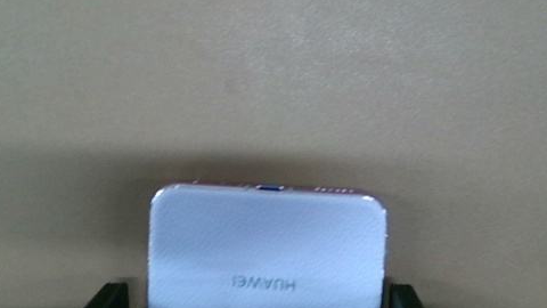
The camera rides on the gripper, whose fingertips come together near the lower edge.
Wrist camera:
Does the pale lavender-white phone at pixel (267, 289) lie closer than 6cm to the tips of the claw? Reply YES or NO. YES
